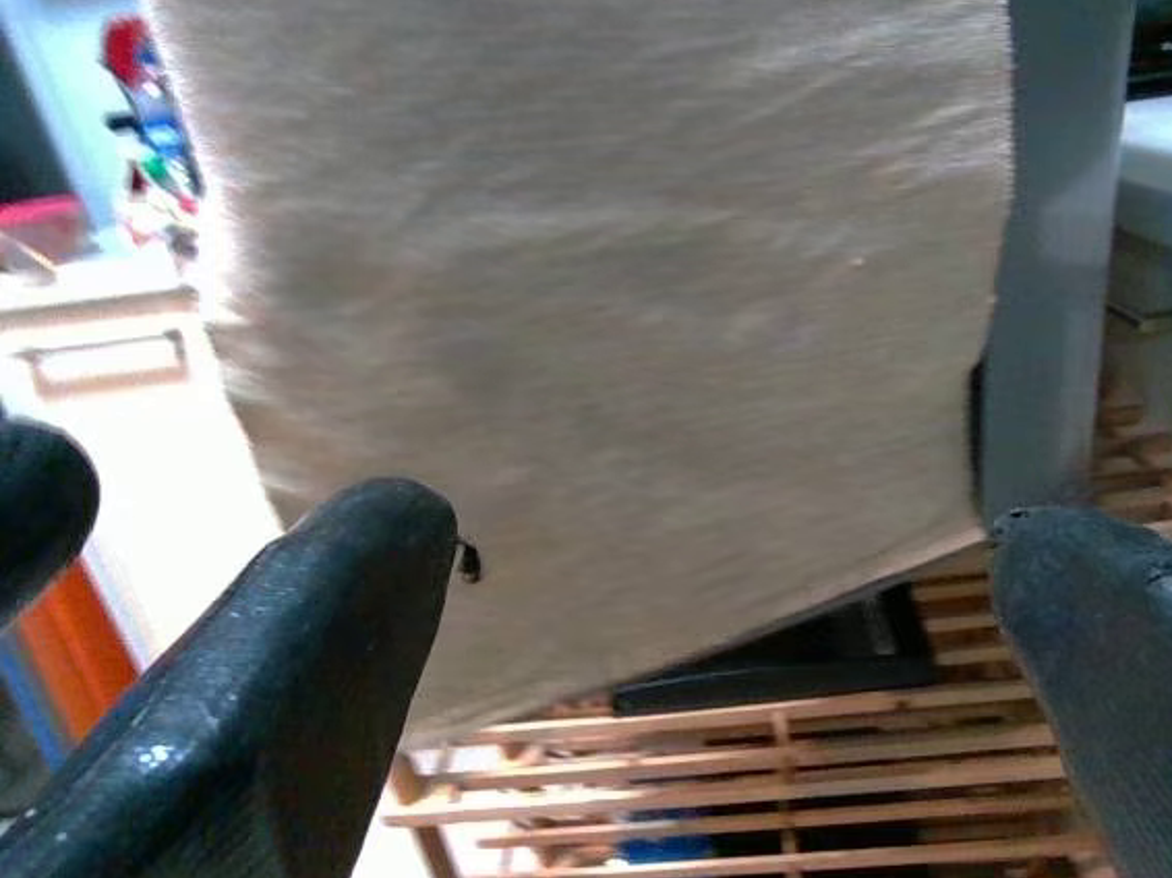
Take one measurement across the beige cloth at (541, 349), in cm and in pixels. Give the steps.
Physical size ≈ 29.7 cm
Endpoints: (218, 349), (980, 349)
Size in pixels = 980 − 218 = 762 px
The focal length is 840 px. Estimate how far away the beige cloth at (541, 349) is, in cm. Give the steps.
Distance from the camera = focal length × physical size / size in pixels = 840 × 29.7 / 762 = 32.7 cm
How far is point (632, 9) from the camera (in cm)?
27.1
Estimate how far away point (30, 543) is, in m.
0.09
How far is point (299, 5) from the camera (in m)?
0.26
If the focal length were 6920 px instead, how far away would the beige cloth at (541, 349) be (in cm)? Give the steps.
Distance from the camera = focal length × physical size / size in pixels = 6920 × 29.7 / 762 = 269.7 cm
